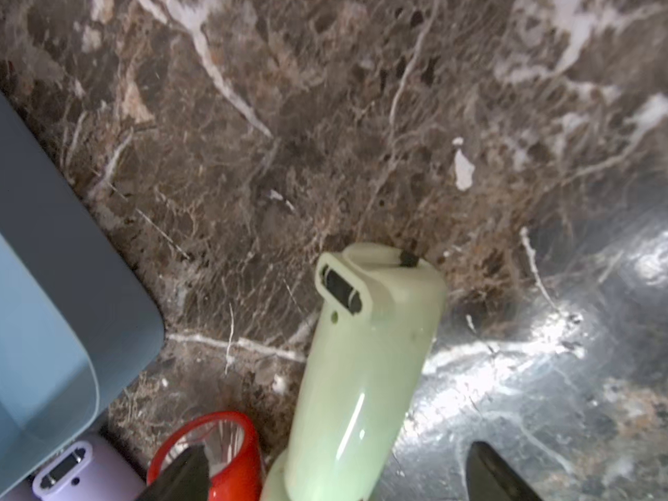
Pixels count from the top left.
(1) What lateral offset separates the red flashlight at (221, 431) from the gripper's fingertips (mm)? A rough figure will do. Say it as you would aloud.
Solution: fifty-seven millimetres to the left
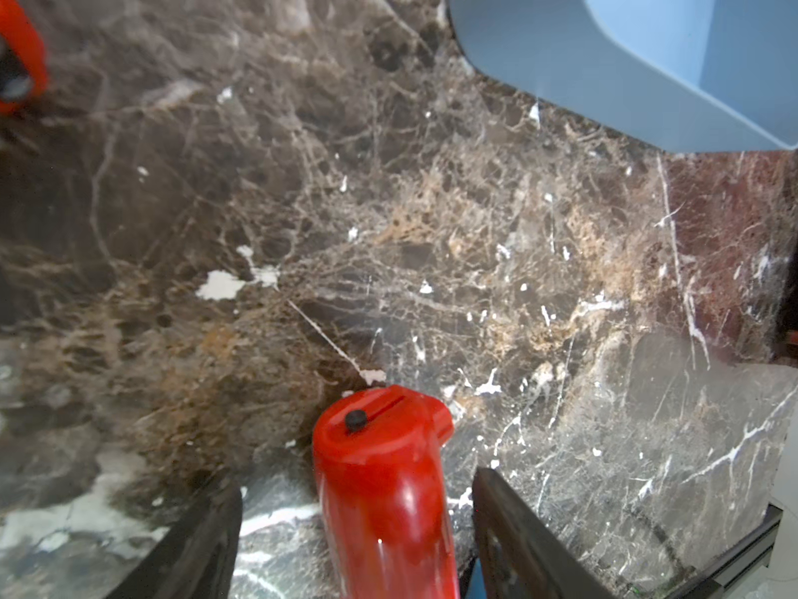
(2) What lateral offset separates the blue-grey storage box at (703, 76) from the gripper's fingertips (mm)? A rough figure will do. Say it as you would aloud.
Solution: one hundred eighty-four millimetres to the right
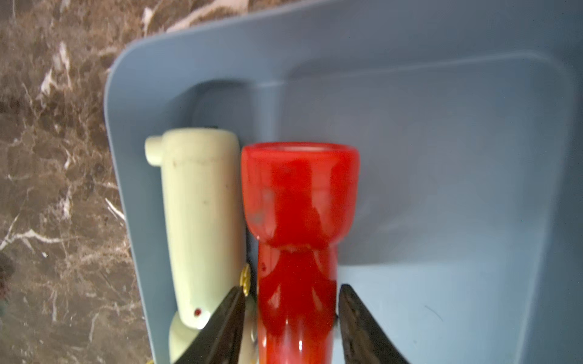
(3) What lateral offset separates the blue-grey storage box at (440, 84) from the gripper's fingertips (mm)? A rough figure will do. Say it as you would aloud.
Solution: sixty-one millimetres to the right
